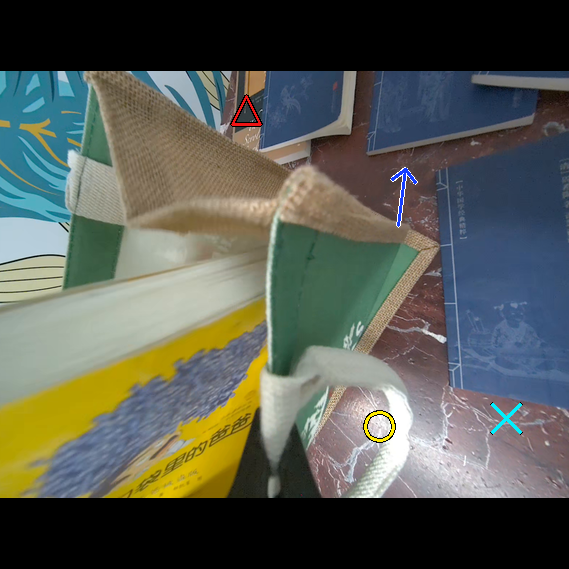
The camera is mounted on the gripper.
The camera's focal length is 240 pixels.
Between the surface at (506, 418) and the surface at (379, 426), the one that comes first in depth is the surface at (506, 418).
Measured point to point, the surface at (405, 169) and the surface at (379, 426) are 25.3 cm apart.
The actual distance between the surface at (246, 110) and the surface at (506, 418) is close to 46.4 cm.
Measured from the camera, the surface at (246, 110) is 37.7 cm away.
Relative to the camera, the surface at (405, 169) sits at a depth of 25.8 cm.
